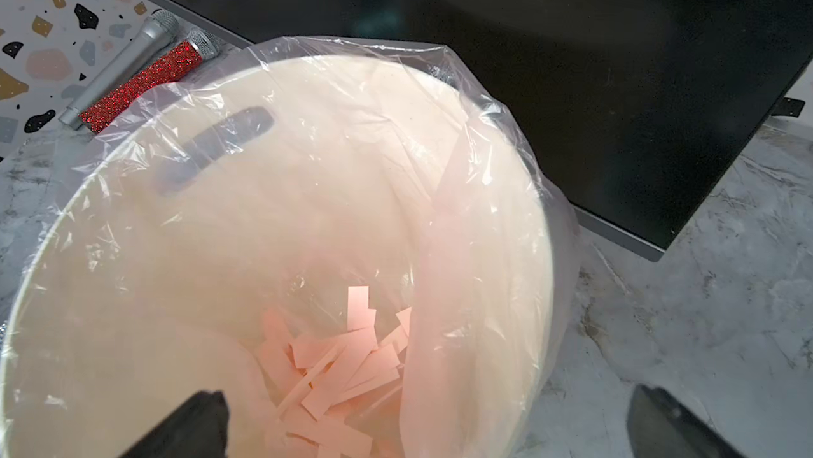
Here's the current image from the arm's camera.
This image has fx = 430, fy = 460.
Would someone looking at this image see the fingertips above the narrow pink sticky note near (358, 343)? no
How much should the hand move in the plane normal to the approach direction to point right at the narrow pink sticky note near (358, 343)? left by 2.7 inches / down by 8.6 inches
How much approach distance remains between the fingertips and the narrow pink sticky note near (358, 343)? roughly 8.5 inches
